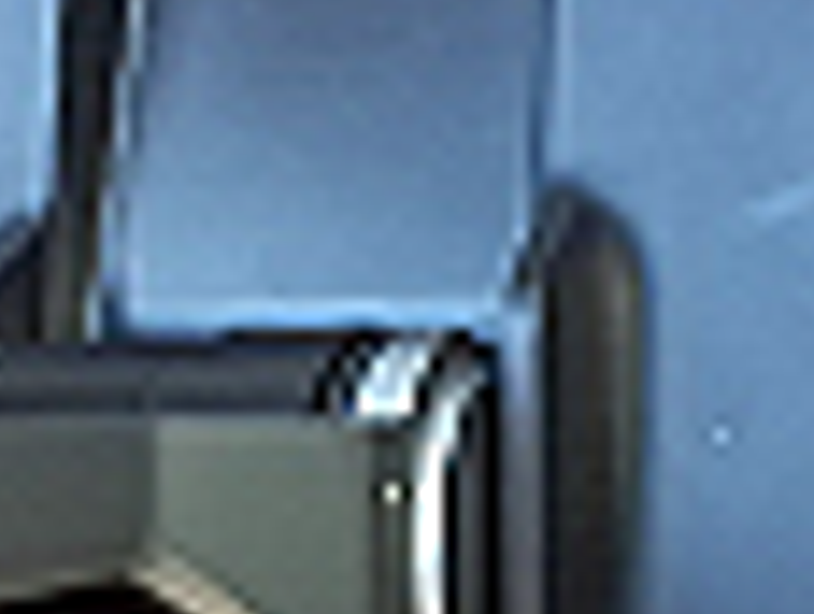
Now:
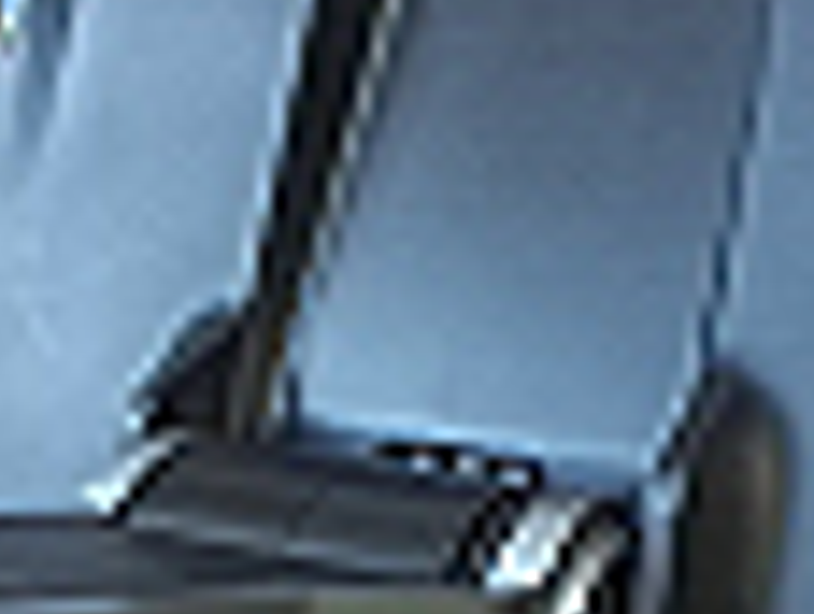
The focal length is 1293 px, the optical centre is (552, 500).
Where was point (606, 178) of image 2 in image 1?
[409, 22]
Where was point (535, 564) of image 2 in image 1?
[396, 399]
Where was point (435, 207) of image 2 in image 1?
[233, 80]
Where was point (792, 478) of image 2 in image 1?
[647, 289]
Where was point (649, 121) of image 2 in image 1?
out of view
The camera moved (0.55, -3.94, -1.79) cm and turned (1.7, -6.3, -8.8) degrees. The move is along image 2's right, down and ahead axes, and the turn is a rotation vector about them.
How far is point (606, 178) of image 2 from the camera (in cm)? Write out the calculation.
In image 1: (409, 22)
Lens distortion: small
Corrected for the turn = (409, 22) rotated by (-1.7, 6.3, 8.8) degrees = (623, 61)
Shift in y = 61 − 178 = -117 px
Pixels from centre = 61 − 500 = -439 px
Depth = (focal length × move down − pixels from centre × move ahead) / shift = (1293 × (-3.94) − (-439) × (-1.79)) / (-117) = (-5094.42 − 785.81) / (-117) = -5880.23 / (-117) = 50.3 cm
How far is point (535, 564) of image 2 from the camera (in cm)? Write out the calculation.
In image 1: (396, 399)
Lens distortion: small
Corrected for the turn = (396, 399) rotated by (-1.7, 6.3, 8.8) degrees = (553, 426)
Shift in y = 426 − 564 = -138 px
Pixels from centre = 426 − 500 = -74 px
Depth = (focal length × move down − pixels from centre × move ahead) / shift = (1293 × (-3.94) − (-74) × (-1.79)) / (-138) = (-5094.42 − 132.46) / (-138) = -5226.88 / (-138) = 37.9 cm
